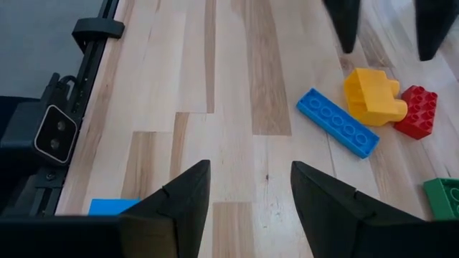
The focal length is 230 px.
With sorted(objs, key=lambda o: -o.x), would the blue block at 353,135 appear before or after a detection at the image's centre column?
before

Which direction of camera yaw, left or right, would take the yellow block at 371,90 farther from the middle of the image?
left

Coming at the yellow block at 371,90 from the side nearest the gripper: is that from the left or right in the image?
left

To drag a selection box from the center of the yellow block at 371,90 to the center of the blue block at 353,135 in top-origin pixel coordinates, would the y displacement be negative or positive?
positive

